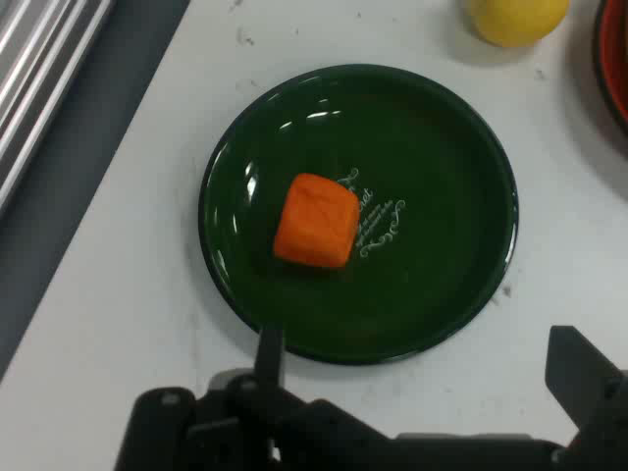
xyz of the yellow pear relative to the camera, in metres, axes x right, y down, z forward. (0.146, -0.156, 0.430)
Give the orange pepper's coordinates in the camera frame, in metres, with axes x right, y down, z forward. (0.000, -0.009, 0.386)
